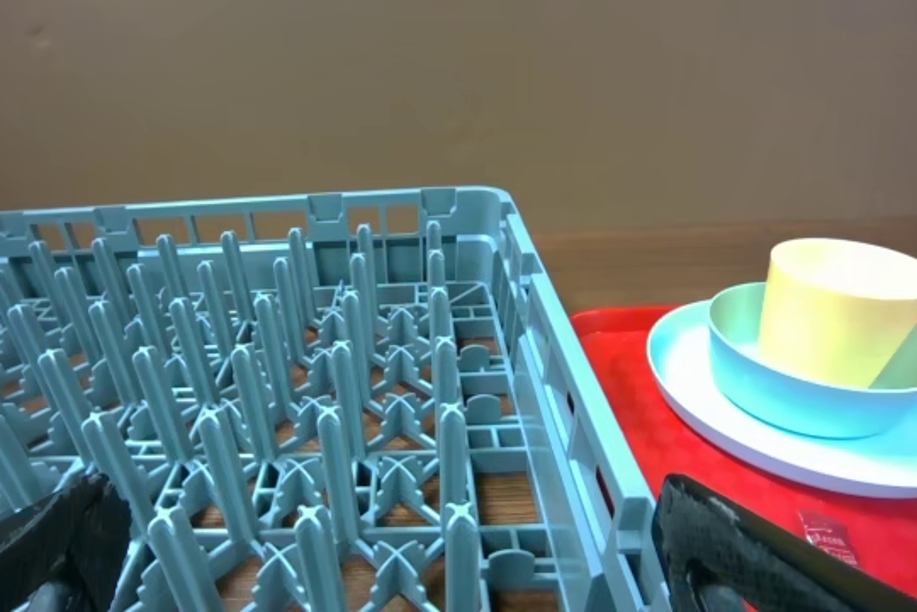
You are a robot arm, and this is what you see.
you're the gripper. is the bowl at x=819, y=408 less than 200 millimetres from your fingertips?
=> No.
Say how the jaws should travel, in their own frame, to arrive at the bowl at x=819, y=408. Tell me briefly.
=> Move 235 millimetres right, 109 millimetres down and 174 millimetres forward.
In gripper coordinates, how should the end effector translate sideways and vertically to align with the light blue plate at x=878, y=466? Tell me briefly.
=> The gripper should go 264 millimetres right and 134 millimetres down.
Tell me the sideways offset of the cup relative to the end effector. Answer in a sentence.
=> The lateral shift required before the jaws line up with the cup is 243 millimetres right.
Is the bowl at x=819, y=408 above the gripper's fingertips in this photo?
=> Yes.
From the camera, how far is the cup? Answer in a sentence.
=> The range from the camera to the cup is 288 millimetres.
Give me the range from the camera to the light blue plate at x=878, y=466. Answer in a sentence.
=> From the look of it, the light blue plate at x=878, y=466 is 295 millimetres from the camera.
